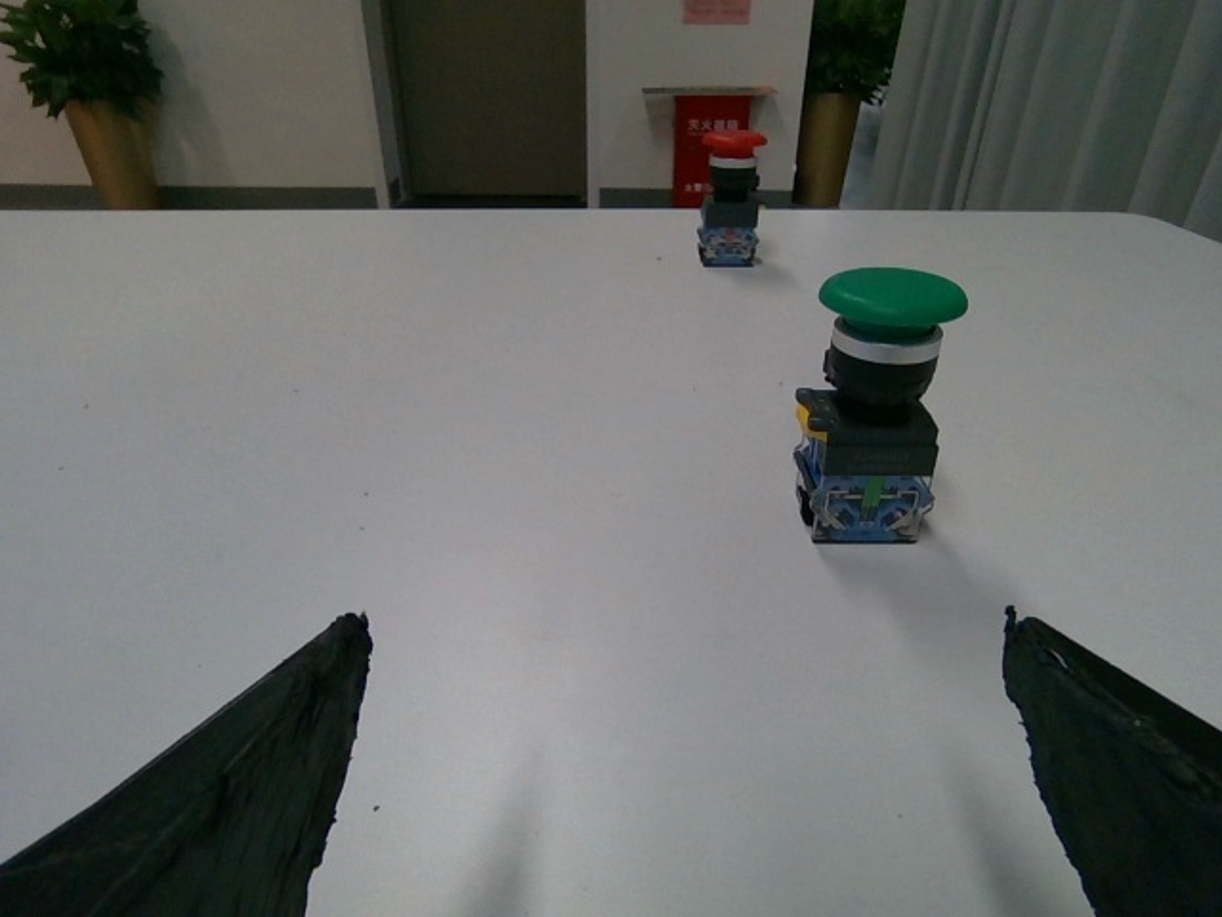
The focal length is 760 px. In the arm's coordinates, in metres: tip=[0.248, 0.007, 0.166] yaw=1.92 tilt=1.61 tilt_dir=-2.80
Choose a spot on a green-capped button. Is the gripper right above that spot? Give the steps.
Green-capped button: pixel (879, 411)
Going straight down, the gripper lands: below the picture
Error right in the picture ≈ 0.068 m
Error up in the picture ≈ 0.121 m
Picture right, in the arm's axes = (cos(yaw), sin(yaw)) = (cos(1.92), sin(1.92)) = (-0.342, 0.940)
Picture up, in the arm's axes = (-sin(yaw), cos(yaw)) = (-0.940, -0.342)
Move = error right · picture right + error up · picture up = 0.068 · (-0.342, 0.940) + 0.121 · (-0.940, -0.342) = (-0.137, 0.023) m
Target = tip + move = (0.248, 0.007) + (-0.137, 0.023) = (0.111, 0.030) m
Length of the move = √((-0.137)² + 0.023²) = 0.139 m
Lined up (within 0.02 m)? 0.139 ≥ 0.02, so no
